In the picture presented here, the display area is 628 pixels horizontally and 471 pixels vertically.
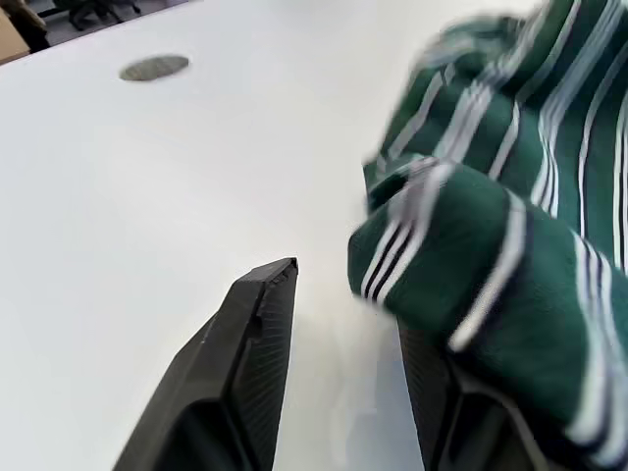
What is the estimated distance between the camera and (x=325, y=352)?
0.353 ft

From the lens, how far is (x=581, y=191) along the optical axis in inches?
5.39

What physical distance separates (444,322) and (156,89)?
0.997 ft

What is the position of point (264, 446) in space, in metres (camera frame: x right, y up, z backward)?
(-0.013, -0.044, -0.067)

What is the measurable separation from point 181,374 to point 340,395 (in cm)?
6.0

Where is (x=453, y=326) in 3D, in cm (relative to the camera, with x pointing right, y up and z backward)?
(2.5, -1.4, -5.7)

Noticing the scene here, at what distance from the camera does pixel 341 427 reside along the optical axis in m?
0.094

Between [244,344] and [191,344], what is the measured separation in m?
0.012

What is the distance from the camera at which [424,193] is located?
0.061 meters

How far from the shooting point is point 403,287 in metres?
0.062

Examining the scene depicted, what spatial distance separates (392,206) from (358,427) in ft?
0.235

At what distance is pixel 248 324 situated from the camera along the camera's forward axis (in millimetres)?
62

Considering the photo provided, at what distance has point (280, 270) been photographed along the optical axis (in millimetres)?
83

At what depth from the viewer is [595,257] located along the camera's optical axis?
0.065 meters

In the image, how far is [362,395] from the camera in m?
0.099

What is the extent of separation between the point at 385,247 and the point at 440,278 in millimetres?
13

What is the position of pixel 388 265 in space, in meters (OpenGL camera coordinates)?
(0.014, -0.003, -0.063)

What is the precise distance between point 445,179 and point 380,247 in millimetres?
19
